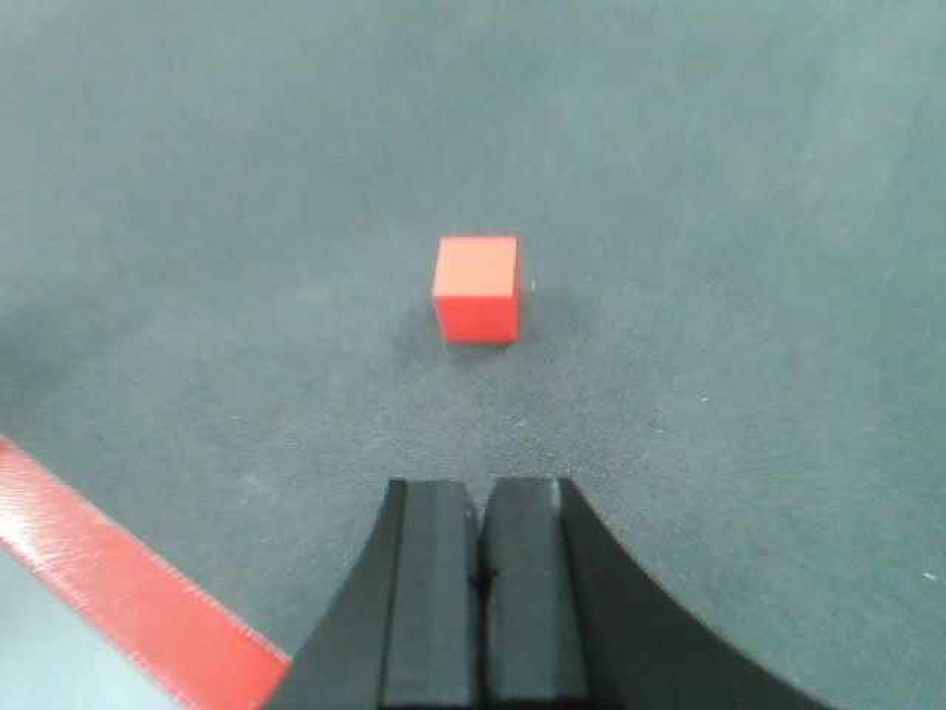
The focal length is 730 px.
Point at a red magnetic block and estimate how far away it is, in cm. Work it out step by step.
Pixel: (478, 266)
Edges: (476, 237), (476, 342)
Size in the image = 342 - 237 = 105 px
Real size ≈ 4.8 cm
Depth = focal length · real size / size in the image = 730 · 4.8 / 105 = 33.4 cm
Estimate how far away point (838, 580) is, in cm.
26.4
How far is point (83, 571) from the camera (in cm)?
28.9
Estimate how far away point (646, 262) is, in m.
0.367
